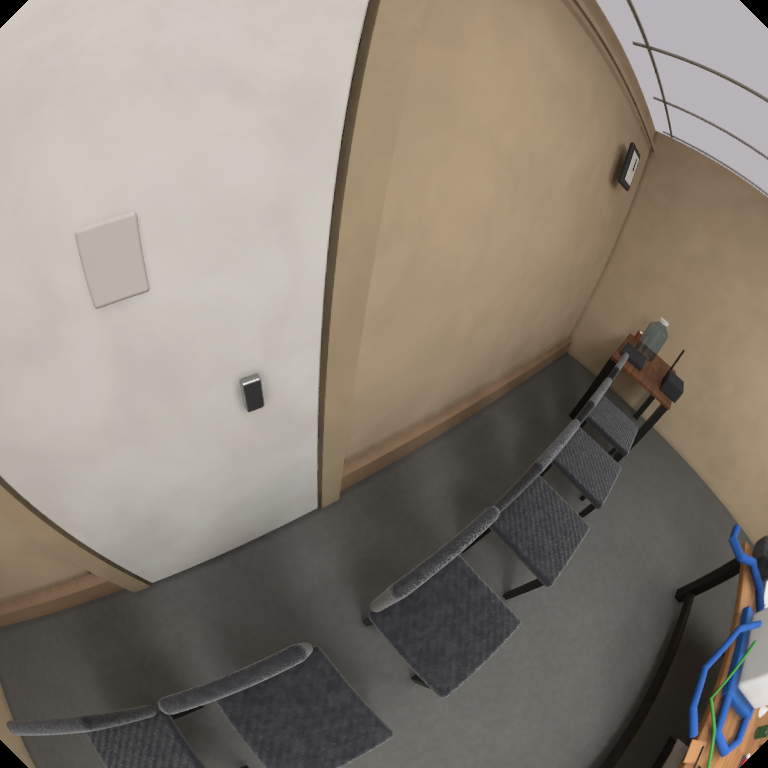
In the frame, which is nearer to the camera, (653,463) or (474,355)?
(474,355)

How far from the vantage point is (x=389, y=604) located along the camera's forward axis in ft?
2.515

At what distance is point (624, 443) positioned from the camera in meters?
1.865

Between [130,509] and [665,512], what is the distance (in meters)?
3.763

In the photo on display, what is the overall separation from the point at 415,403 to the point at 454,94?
5.076 ft

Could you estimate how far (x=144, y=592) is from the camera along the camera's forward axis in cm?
106.5

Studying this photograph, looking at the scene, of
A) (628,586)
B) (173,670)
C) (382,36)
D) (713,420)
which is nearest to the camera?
(382,36)

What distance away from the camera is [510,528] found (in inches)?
51.55

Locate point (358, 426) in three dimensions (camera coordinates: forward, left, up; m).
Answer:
(1.595, 0.130, -0.217)

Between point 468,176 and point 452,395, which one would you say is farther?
point 452,395

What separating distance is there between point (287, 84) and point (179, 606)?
79.88 inches

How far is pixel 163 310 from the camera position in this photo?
533 millimetres

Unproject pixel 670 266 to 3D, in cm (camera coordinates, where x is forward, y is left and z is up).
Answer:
(215.4, -298.4, 122.4)

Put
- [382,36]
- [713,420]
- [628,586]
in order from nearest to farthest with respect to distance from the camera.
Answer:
[382,36]
[628,586]
[713,420]

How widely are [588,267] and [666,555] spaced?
2.717m

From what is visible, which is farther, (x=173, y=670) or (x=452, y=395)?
(x=452, y=395)

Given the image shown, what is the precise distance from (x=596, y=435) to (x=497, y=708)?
8.123 feet

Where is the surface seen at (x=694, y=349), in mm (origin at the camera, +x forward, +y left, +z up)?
(2184, -3311, 368)

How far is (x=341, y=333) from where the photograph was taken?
0.918 meters

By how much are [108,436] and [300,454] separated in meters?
0.742

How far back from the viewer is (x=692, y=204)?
5.491ft

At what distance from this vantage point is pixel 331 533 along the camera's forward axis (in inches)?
63.03

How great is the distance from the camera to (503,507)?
1.260 meters
